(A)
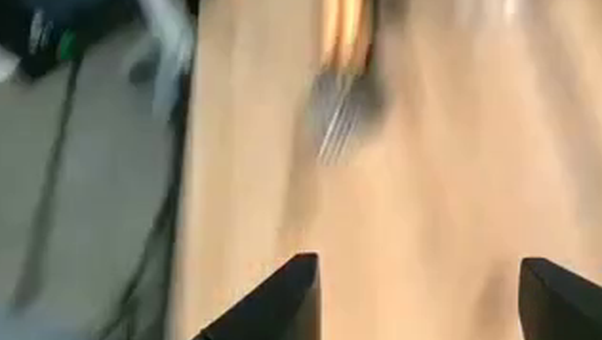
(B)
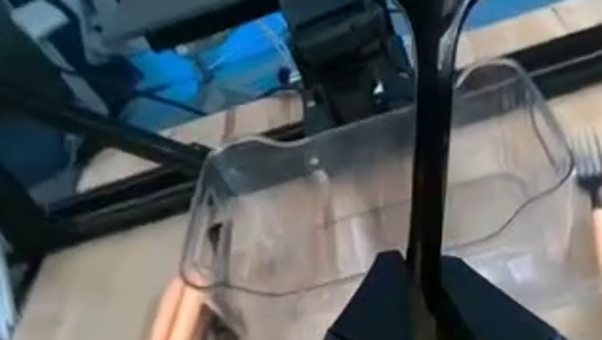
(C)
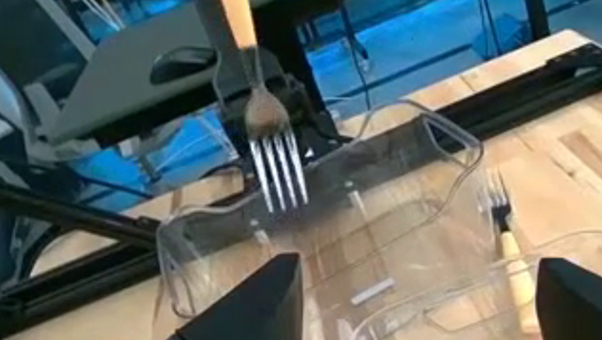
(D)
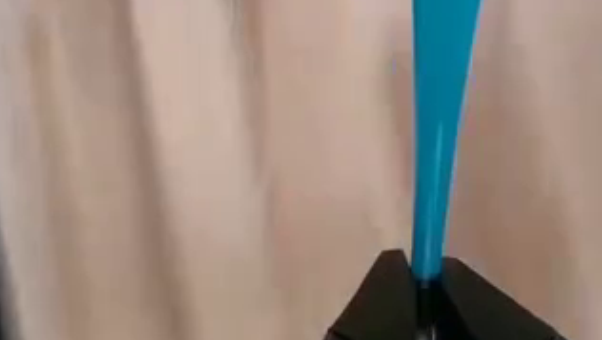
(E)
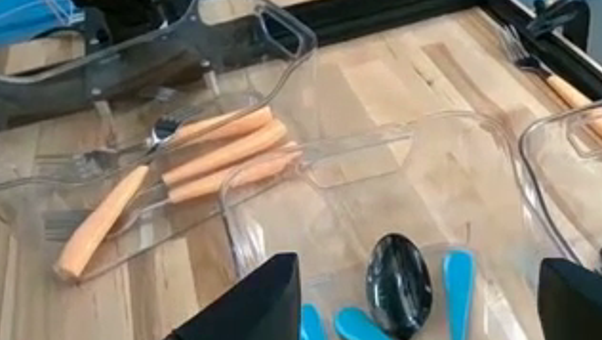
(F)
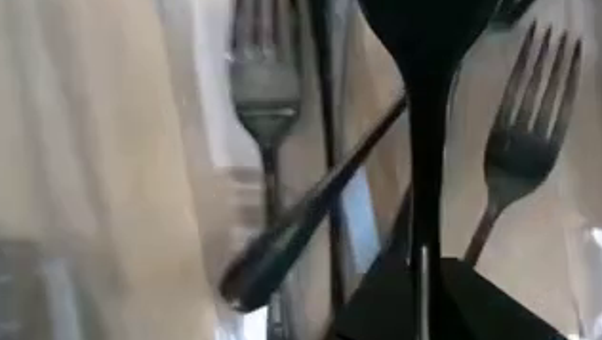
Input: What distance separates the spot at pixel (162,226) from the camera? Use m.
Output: 0.218
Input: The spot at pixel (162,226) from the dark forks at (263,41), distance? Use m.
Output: 0.072
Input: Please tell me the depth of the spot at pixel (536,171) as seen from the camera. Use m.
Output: 0.198
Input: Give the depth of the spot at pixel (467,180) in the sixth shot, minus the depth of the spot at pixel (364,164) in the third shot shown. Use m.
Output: -0.460
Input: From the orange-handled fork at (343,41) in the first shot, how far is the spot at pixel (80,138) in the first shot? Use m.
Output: 2.020
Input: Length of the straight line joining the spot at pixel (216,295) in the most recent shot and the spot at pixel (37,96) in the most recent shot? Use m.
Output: 0.089
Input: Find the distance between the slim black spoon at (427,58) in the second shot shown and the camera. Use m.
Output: 0.089
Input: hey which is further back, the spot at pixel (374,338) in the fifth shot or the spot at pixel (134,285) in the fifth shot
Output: spot at pixel (134,285) in the fifth shot
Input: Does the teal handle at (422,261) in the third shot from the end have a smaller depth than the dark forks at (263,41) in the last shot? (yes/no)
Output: yes
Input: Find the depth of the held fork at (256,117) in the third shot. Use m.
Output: 0.571
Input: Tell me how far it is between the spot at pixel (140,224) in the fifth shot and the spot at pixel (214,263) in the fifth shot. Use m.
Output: 0.076
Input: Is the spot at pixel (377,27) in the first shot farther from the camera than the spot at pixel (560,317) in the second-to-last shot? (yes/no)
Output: yes
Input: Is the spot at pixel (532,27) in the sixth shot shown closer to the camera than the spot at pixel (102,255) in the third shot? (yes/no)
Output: yes
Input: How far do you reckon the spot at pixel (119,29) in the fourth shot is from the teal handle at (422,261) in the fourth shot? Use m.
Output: 0.170
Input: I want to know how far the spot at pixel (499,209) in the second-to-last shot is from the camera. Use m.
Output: 0.448
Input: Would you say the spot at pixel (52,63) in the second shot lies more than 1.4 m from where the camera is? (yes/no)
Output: yes
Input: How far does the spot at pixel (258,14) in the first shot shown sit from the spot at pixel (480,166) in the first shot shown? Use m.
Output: 0.317
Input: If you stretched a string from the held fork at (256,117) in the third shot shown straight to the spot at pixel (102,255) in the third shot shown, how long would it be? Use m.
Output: 0.294
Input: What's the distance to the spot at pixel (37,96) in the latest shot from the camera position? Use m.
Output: 0.217
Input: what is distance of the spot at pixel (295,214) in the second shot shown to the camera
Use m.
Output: 0.582
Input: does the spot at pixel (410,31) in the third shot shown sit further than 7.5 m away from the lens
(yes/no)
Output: no
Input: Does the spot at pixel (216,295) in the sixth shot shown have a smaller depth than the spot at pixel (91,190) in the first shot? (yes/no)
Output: yes
